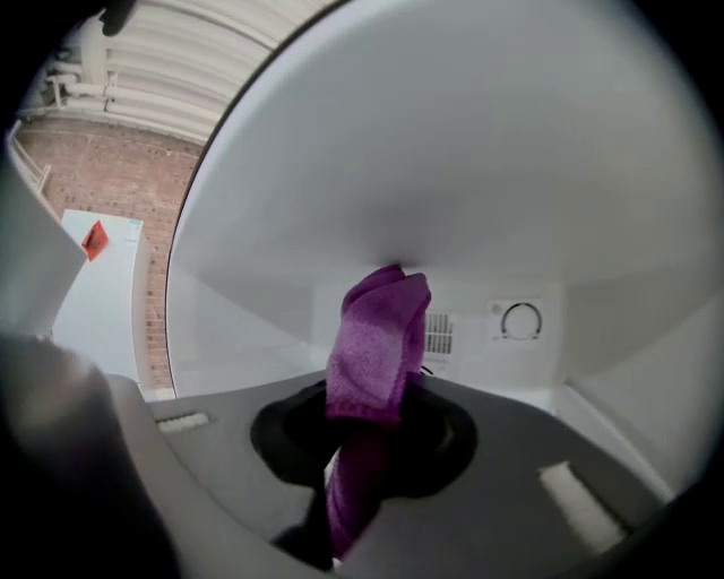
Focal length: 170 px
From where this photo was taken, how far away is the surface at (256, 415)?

Approx. 5.0cm

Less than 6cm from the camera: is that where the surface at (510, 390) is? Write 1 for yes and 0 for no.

0

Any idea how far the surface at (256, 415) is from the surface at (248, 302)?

Approx. 17.0cm

